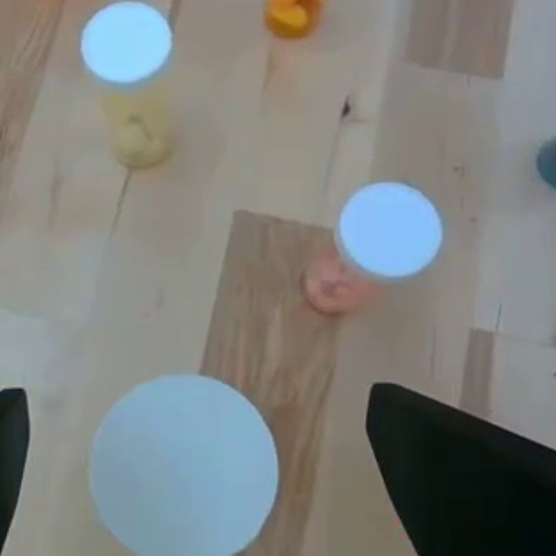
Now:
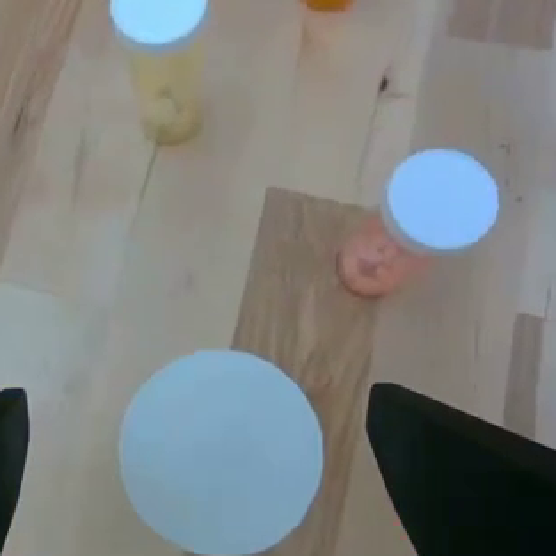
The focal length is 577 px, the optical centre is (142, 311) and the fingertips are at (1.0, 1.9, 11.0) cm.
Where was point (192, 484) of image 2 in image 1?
[157, 500]
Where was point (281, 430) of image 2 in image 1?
[238, 450]
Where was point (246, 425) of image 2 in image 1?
[205, 446]
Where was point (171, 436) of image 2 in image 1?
[136, 457]
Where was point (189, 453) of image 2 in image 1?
[153, 472]
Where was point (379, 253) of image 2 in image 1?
[340, 273]
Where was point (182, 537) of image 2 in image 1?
[149, 549]
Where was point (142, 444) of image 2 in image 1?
[112, 462]
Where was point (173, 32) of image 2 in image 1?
[140, 71]
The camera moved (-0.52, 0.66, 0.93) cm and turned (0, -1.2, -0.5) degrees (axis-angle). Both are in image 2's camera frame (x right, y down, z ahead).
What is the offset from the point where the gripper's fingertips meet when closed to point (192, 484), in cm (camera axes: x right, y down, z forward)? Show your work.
Same point in image 1: (157, 500)
Lens distortion: small
Corrected for the turn = (157, 500) rotated by (0, 1.2, 0.5) degrees = (167, 500)
Parallax in x = 167 - 192 = -25 px
Pixels from centre = 167 - 142 = 25 px
Depth = (focal length * move right - pixels from centre * move ahead) / parallax = (577 * (-0.52) - 25 * 0.93) / (-25) = (-300.04 - 23.25) / (-25) = -323.29 / (-25) = 12.9 cm
Right of the camera = (x - centre x) * depth / focal length = (192 - 142) * 12.9 / 577 = 1.1 cm
Down from the camera = (y - centre y) * depth / focal length = (484 - 311) * 12.9 / 577 = 3.9 cm
Offset = (right, down, depth) - fingertips = (1.1, 3.9, 12.9) - (1.0, 1.9, 11.0) = (0.1, 2.0, 1.9) cm
Would the fingertips close on that exact spot? no
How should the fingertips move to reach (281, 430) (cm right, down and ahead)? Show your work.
Same point in image 1: (238, 450)
Lens distortion: small
Corrected for the turn = (238, 450) rotated by (0, 1.2, 0.5) degrees = (249, 451)
Parallax in x = 249 - 281 = -32 px
Pixels from centre = 249 - 142 = 107 px
Depth = (focal length * move right - pixels from centre * move ahead) / parallax = (577 * (-0.52) - 107 * 0.93) / (-32) = (-300.04 - 99.51) / (-32) = -399.55 / (-32) = 12.5 cm
Right of the camera = (x - centre x) * depth / focal length = (281 - 142) * 12.5 / 577 = 3.0 cm
Down from the camera = (y - centre y) * depth / focal length = (430 - 311) * 12.5 / 577 = 2.6 cm
Offset = (right, down, depth) - fingertips = (3.0, 2.6, 12.5) - (1.0, 1.9, 11.0) = (2.0, 0.7, 1.5) cm
Would the fingertips close on that exact spot? maybe
